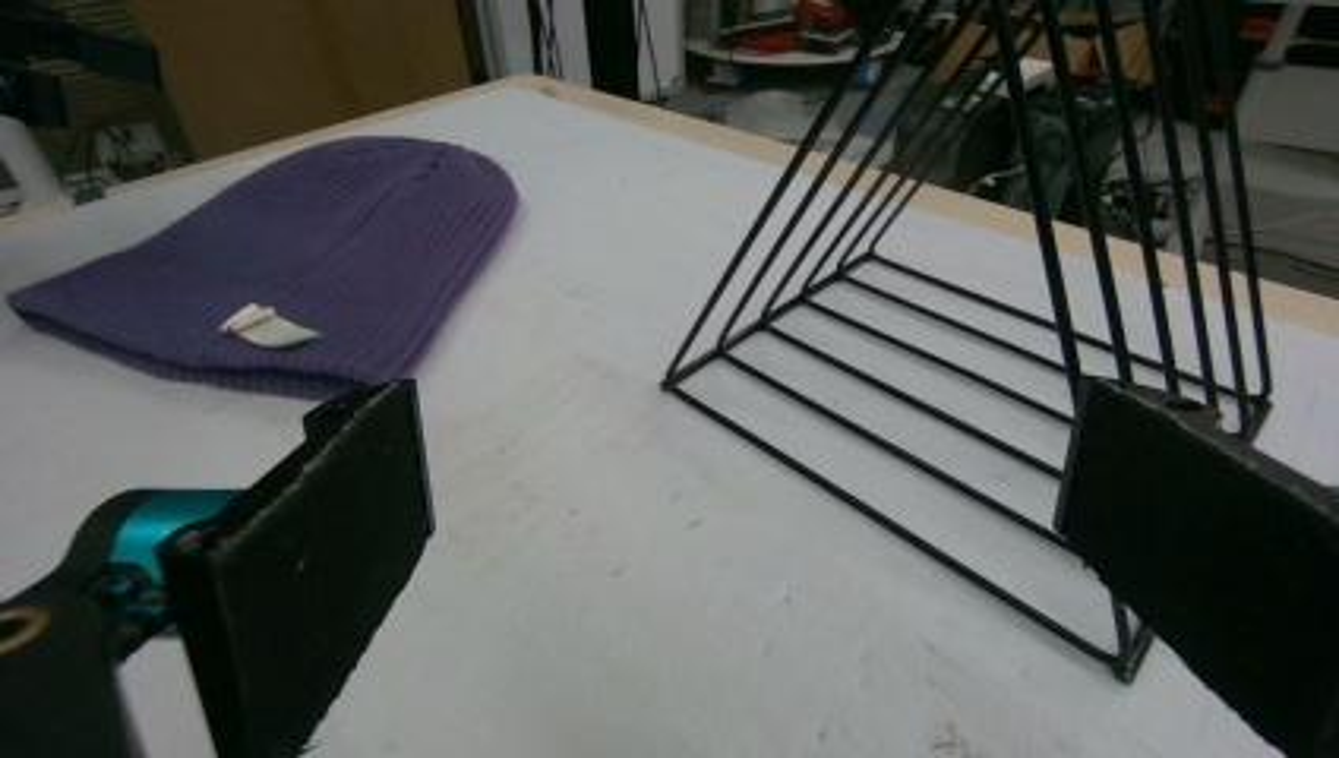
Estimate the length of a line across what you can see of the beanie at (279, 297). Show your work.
Physical size ≈ 22.6 cm
Opposite edges: (141, 366), (509, 184)
Apparent size = √((509 - 141)² + (366 - 184)²) = 411 px
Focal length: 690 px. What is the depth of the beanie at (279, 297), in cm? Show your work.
Depth = focal length · physical size / apparent size = 690 · 22.6 / 411 = 37.9 cm
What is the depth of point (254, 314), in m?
0.34
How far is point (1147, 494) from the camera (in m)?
0.08
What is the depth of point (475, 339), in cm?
34.0
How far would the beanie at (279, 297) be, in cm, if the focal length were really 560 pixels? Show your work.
Depth = focal length · physical size / apparent size = 560 · 22.6 / 411 = 30.8 cm
